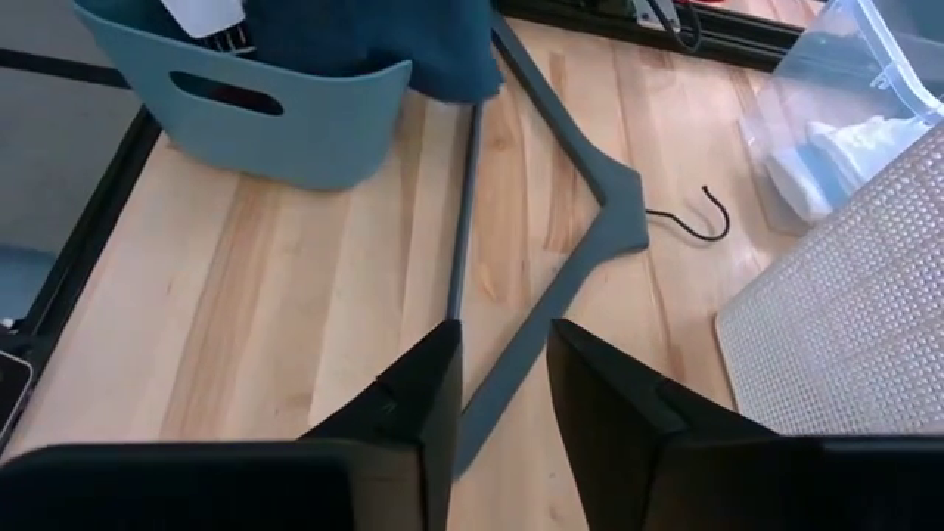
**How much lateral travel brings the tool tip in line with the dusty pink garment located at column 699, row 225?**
I don't see any dusty pink garment in this image.

